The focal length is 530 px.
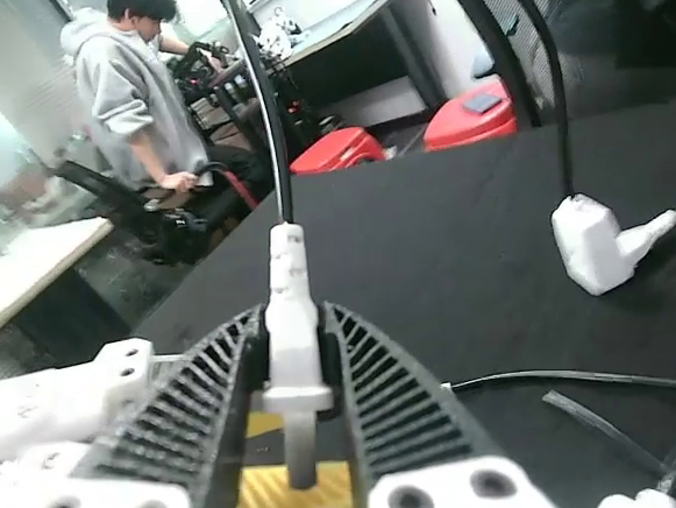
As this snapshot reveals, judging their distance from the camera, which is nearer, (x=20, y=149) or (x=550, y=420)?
(x=550, y=420)

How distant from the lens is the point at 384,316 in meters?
0.389

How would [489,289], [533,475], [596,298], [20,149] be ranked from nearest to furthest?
[533,475]
[596,298]
[489,289]
[20,149]

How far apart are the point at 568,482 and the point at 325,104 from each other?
2262mm

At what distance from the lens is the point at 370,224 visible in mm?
510

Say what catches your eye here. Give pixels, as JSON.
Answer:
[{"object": "white two-prong plug", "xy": [289, 317]}]

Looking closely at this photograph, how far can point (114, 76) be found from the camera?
1.403 m

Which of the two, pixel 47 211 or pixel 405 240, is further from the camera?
pixel 47 211

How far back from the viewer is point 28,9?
7.978 ft

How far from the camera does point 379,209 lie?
525mm

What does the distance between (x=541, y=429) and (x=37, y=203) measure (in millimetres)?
2402

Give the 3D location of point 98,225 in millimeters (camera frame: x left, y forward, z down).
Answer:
(628, 1375, -75)

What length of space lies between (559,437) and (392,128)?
208.7cm

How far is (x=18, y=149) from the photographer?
2336mm

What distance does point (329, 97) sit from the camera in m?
2.305

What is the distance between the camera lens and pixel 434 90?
209.5 centimetres

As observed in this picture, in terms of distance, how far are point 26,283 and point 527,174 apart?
122.1cm

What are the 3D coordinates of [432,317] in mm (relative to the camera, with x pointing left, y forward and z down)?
(-63, 359, 43)
